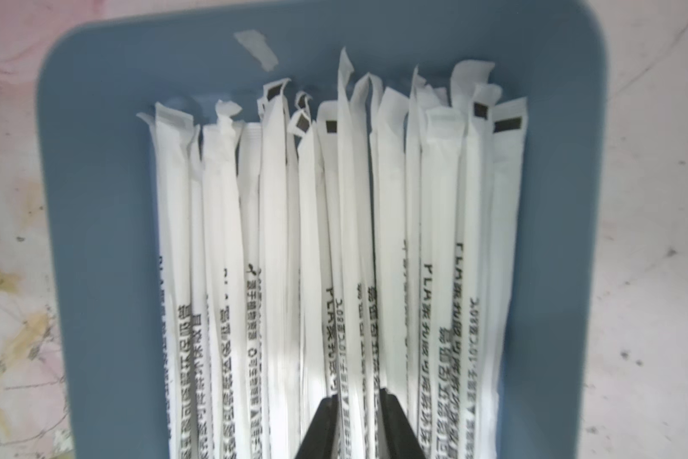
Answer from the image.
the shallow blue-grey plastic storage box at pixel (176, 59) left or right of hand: Left.
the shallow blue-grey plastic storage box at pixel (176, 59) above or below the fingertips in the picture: Above.
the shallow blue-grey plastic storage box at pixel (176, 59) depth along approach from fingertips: 7 cm.
